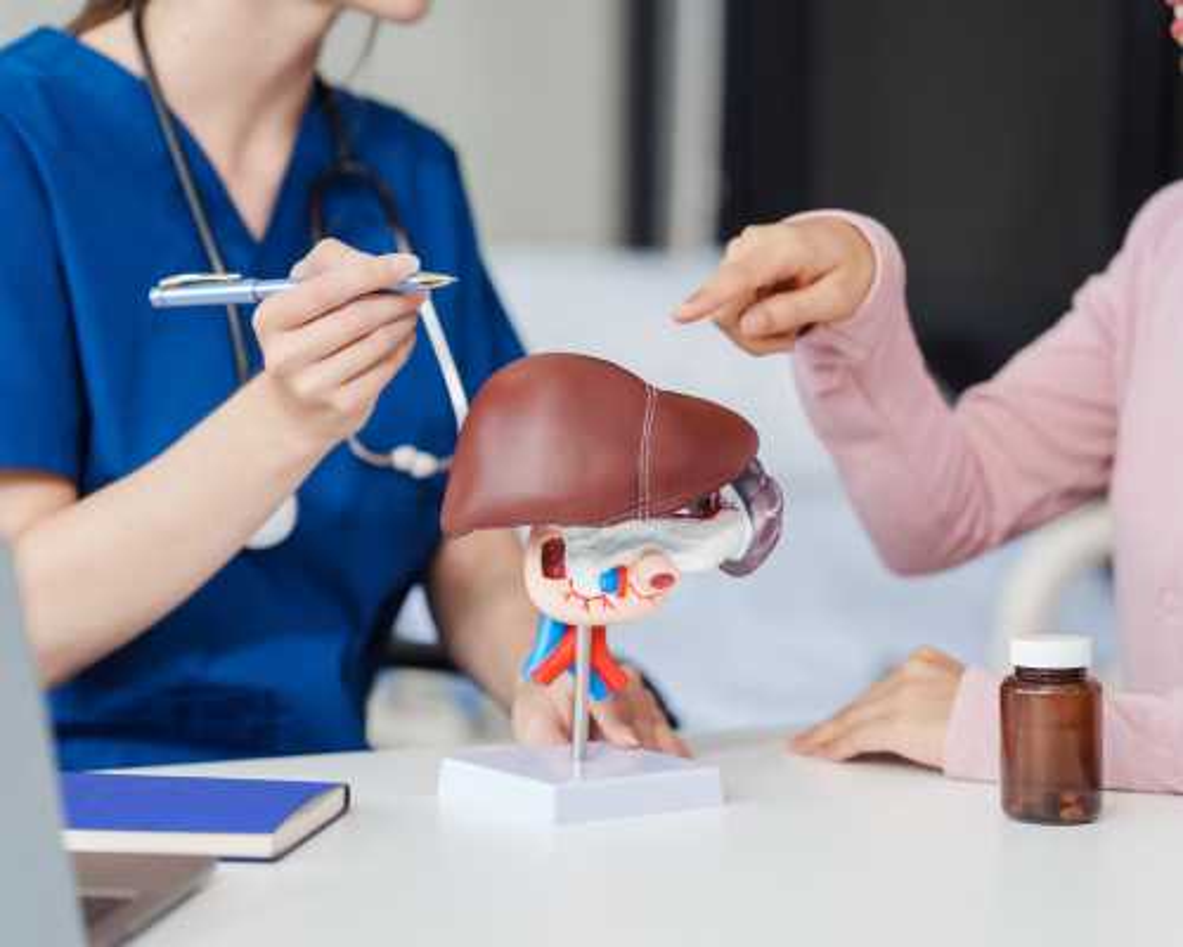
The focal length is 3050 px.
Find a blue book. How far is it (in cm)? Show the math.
Location: (195, 815)
Endpoints: (65, 813), (344, 813)
Size in the image = 344 - 65 = 279 px
True size ≈ 11.8 cm
Distance = focal length * true size / size in the image = 3050 * 11.8 / 279 = 129.0 cm
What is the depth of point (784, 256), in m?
1.501
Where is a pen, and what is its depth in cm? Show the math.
Location: (259, 290)
Endpoints: (150, 292), (455, 280)
Size in the image = sqrt((455 - 150)^2 + (292 - 280)^2) = 305 px
True size ≈ 14.1 cm
Distance = focal length * true size / size in the image = 3050 * 14.1 / 305 = 141.0 cm
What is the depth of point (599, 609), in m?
1.356
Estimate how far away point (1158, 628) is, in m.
1.611
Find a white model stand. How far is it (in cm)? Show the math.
Location: (573, 777)
Endpoints: (441, 777), (720, 777)
Size in the image = 720 - 441 = 279 px
True size ≈ 12.4 cm
Distance = focal length * true size / size in the image = 3050 * 12.4 / 279 = 135.6 cm
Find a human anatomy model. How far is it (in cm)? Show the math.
Location: (609, 500)
Endpoints: (519, 363), (666, 595)
Size in the image = sqrt((666 - 519)^2 + (595 - 363)^2) = 275 px
True size ≈ 11.9 cm
Distance = focal length * true size / size in the image = 3050 * 11.9 / 275 = 132.0 cm
